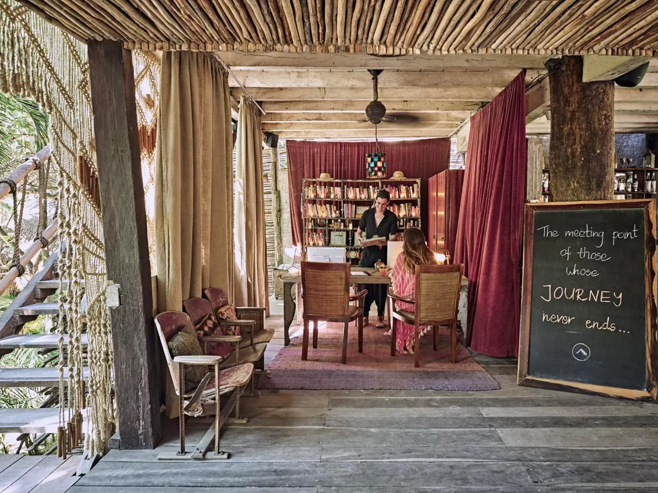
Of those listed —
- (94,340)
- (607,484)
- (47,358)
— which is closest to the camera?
(607,484)

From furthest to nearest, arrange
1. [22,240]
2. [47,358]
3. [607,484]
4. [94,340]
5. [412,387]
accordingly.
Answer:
[22,240], [47,358], [412,387], [94,340], [607,484]

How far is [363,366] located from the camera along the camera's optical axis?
12.4 feet

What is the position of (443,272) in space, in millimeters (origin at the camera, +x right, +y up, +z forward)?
(1079, -242, 3699)

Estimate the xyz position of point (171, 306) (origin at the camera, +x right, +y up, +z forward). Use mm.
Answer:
(-1110, -426, 2772)

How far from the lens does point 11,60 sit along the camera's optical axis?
1.71 metres

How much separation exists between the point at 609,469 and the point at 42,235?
476 cm

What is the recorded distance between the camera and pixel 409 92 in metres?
4.99

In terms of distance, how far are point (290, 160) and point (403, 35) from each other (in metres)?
6.07

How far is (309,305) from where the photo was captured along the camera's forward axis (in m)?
3.89

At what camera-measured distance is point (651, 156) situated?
7.11 meters

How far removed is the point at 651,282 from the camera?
2.91 metres

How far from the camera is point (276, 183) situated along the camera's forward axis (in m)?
8.33

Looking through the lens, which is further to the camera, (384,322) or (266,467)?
(384,322)

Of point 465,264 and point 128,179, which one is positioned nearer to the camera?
point 128,179

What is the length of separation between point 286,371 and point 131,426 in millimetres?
1482

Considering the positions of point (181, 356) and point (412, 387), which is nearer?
point (181, 356)

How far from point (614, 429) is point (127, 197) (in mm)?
3410

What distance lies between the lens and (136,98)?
9.29 ft

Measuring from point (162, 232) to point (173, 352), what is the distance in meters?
0.88

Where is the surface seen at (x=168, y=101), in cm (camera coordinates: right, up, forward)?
(-120, 108, 293)

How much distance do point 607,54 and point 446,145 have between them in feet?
18.6

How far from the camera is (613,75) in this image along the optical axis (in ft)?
9.98
